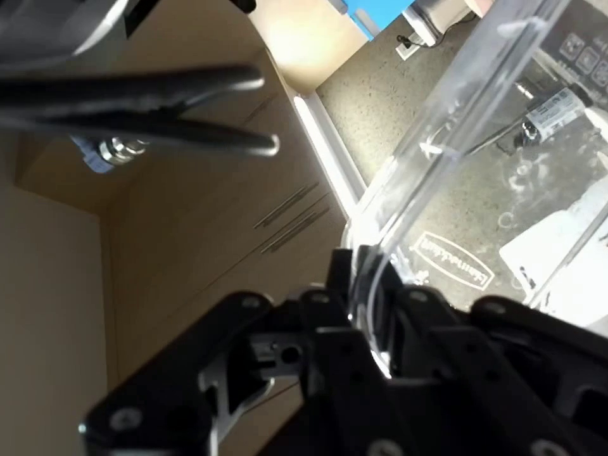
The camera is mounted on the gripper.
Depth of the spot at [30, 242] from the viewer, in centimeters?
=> It's roughly 166.1cm from the lens.
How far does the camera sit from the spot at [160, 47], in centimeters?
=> I'd estimate 151.9cm.
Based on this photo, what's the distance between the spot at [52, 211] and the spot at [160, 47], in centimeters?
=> Roughly 81.7cm in a straight line.
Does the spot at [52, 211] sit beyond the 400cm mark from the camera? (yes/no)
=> no
